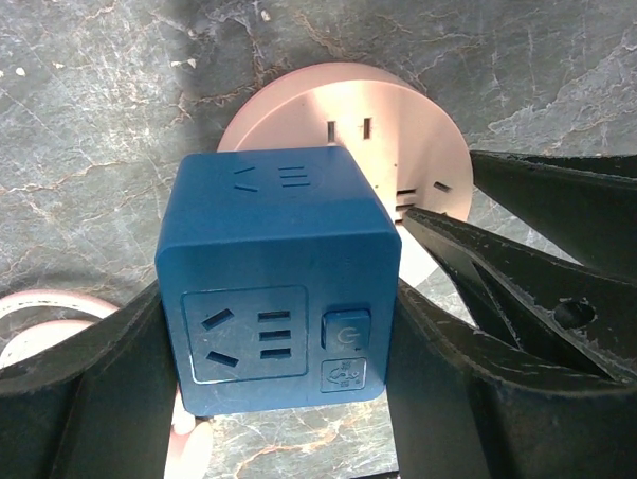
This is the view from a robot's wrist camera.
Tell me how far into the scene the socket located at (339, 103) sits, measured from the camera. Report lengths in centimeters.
15.2 centimetres
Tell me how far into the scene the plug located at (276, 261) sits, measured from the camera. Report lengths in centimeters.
10.7 centimetres
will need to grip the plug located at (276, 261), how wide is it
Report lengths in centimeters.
5.7 centimetres
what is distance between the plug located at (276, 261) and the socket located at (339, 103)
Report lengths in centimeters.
6.9 centimetres
